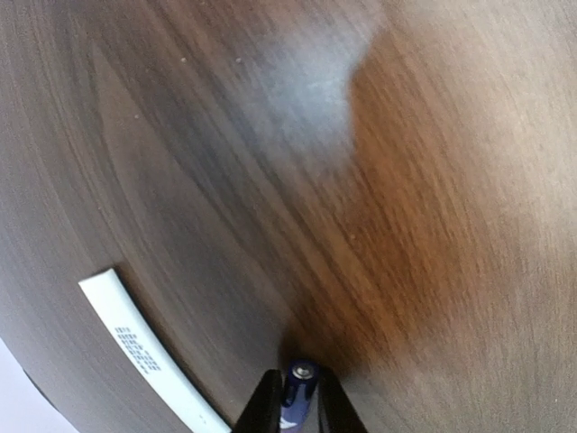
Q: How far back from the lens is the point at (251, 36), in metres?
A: 0.060
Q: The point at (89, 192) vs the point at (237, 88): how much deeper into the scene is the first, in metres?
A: 0.026
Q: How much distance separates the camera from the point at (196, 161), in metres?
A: 0.075
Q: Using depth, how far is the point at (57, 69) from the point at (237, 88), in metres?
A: 0.078
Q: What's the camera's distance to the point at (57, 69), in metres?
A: 0.077
